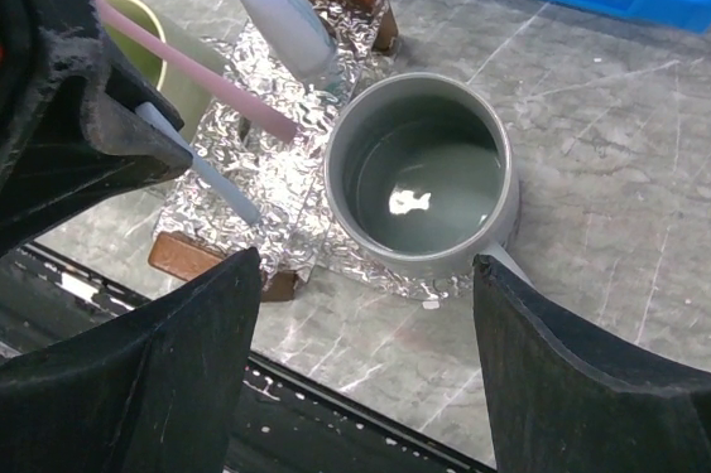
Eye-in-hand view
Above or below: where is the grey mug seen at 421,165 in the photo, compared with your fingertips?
above
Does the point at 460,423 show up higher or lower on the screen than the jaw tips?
lower
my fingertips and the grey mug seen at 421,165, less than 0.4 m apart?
yes
